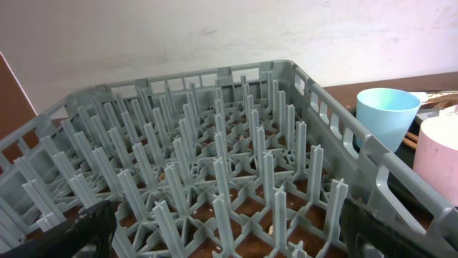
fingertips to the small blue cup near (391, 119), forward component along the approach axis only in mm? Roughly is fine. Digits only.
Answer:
212
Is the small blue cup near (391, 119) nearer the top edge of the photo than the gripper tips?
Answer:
yes
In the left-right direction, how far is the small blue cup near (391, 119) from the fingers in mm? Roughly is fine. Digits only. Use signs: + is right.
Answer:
+216
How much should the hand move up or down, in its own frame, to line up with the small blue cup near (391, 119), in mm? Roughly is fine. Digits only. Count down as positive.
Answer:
+51
